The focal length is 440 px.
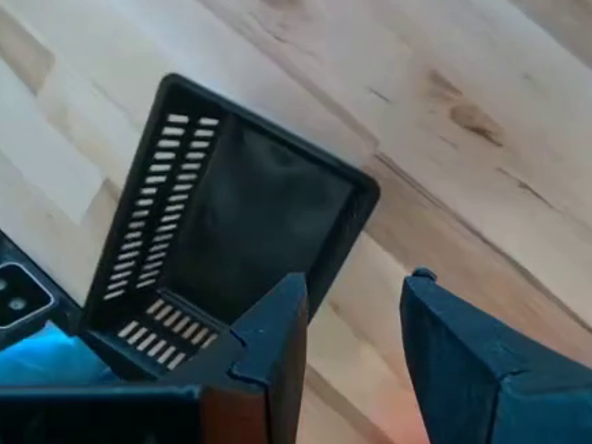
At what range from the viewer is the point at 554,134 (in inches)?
8.13

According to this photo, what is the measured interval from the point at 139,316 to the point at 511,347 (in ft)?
0.799

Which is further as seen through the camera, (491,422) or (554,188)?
(554,188)

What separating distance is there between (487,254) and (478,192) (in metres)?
0.033

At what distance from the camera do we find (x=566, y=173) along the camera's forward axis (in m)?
0.209

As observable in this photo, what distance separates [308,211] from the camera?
251mm

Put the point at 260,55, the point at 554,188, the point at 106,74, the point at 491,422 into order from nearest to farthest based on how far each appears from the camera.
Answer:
the point at 491,422
the point at 554,188
the point at 260,55
the point at 106,74

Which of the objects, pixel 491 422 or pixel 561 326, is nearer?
pixel 491 422

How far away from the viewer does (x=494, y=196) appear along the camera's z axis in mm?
221

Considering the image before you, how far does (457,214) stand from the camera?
0.228 metres

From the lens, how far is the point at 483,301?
0.235 meters

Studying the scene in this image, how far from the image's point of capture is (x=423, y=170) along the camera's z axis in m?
0.229

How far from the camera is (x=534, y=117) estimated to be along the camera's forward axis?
0.681ft

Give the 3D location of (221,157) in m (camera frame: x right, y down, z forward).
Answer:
(-0.043, -0.038, 0.259)

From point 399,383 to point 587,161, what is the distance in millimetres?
157

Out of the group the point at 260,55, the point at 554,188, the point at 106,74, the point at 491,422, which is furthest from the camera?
the point at 106,74

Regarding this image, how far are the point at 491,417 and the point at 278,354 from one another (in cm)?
3.2

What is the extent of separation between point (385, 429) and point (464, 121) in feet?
0.616

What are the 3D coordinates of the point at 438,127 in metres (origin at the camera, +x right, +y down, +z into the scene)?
(0.073, -0.048, 0.221)

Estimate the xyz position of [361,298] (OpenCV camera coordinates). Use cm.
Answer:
(3.8, 4.4, 25.5)

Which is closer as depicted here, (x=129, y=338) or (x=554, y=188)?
(x=554, y=188)

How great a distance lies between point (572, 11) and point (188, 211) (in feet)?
0.736

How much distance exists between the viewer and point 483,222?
22.5cm
